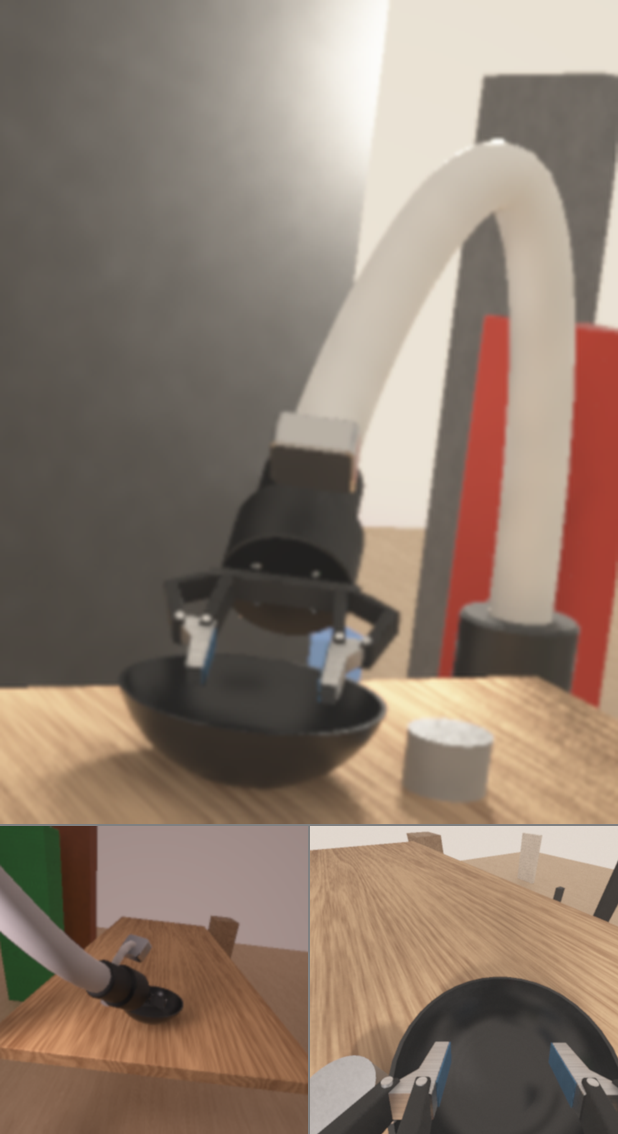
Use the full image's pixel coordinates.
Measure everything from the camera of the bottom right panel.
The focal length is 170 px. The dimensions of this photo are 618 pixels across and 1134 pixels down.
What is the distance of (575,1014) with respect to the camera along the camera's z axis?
0.129 m

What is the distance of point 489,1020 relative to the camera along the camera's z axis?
6.58 inches

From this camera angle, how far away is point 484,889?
0.457 meters

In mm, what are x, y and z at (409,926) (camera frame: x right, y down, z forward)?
(-97, -98, 337)

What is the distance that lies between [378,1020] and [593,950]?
30.3cm

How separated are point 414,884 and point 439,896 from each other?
0.128m

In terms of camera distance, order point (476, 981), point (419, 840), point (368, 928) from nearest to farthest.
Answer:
point (476, 981) < point (368, 928) < point (419, 840)

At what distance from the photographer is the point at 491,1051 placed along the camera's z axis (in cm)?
15.1

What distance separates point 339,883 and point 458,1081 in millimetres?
636

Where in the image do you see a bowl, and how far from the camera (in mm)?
(503, 1081), 133 mm

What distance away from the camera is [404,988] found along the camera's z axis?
0.225m

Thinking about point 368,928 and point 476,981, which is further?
point 368,928

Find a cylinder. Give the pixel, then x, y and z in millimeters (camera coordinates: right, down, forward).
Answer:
[330,1095], at (-82, 72, 120)

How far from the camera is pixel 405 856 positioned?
777 mm

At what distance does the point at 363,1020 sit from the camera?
0.196 metres

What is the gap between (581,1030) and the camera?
0.409 ft

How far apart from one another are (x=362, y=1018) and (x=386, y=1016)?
24 mm

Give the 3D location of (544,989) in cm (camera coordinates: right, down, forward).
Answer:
(7.3, 0.9, 14.6)
